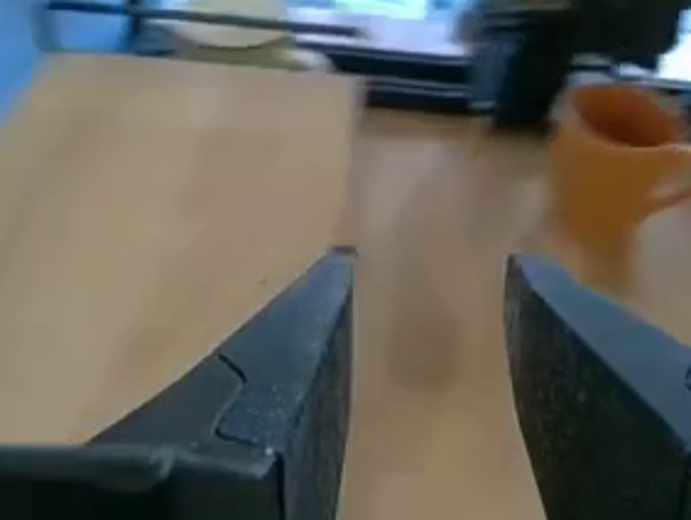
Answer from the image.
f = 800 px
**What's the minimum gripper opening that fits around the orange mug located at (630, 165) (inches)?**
Approx. 4.4 in

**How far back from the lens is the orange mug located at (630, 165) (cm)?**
Approx. 54.8 cm

